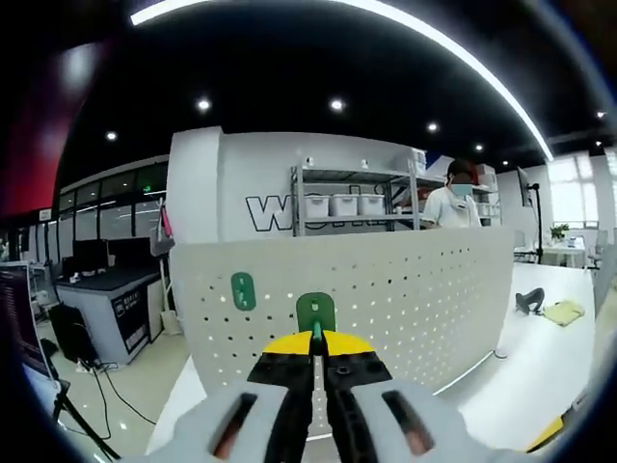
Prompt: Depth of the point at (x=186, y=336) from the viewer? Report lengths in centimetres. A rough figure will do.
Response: 19 cm.

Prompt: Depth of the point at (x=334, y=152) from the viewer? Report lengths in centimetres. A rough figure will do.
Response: 282 cm.

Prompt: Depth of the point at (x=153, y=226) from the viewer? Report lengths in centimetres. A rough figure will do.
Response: 256 cm.

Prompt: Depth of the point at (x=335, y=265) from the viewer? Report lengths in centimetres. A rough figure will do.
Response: 23 cm.

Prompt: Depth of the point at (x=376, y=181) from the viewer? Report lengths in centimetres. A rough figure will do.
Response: 284 cm.

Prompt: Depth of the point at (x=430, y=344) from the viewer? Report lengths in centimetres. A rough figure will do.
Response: 27 cm.

